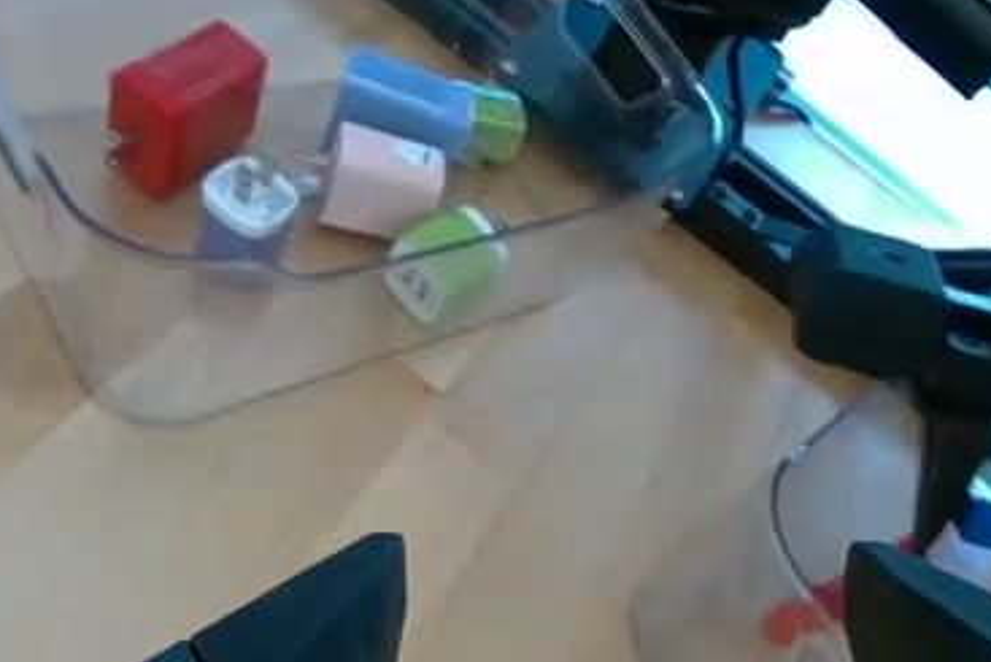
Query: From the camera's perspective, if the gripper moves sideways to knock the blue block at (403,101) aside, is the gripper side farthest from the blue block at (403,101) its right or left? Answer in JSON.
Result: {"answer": "right"}
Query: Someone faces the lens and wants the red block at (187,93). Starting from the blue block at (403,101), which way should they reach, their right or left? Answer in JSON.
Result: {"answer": "right"}
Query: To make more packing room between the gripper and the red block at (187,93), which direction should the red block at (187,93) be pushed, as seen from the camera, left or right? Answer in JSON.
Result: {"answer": "left"}
